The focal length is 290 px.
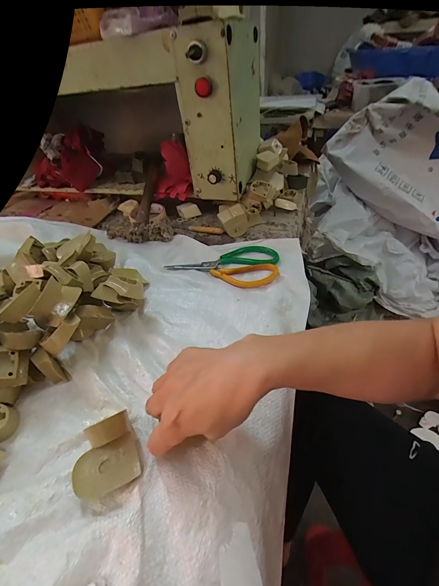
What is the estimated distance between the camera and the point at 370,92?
120.2 cm

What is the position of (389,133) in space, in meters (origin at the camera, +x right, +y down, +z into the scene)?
(0.552, -0.517, 0.935)

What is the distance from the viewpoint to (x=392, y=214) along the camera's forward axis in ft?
3.197

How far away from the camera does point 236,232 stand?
56.9 centimetres

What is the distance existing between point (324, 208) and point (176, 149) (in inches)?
25.86

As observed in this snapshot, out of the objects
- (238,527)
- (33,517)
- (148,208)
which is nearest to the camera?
(238,527)

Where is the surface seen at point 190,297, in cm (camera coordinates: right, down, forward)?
(-4.4, 0.7, 44.4)

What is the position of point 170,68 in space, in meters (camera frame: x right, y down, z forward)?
(-0.083, -0.381, 0.491)

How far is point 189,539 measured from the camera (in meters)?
0.224

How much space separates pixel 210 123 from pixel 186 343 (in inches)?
15.85

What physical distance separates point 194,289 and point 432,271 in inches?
37.56

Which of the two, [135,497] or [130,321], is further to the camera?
[130,321]

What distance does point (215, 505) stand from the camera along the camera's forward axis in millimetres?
236

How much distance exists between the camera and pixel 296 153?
83.2 cm

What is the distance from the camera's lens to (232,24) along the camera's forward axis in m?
0.465

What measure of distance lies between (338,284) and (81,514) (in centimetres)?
79.5

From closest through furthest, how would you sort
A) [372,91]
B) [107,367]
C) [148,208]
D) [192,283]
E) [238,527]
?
[238,527] < [107,367] < [192,283] < [148,208] < [372,91]

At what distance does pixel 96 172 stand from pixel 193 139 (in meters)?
0.324

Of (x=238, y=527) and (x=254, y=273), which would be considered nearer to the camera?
(x=238, y=527)

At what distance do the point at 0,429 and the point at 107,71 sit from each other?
0.600 m

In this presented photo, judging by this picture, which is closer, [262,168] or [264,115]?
[262,168]

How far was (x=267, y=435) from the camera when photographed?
0.954ft

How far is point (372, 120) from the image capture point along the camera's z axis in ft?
2.967
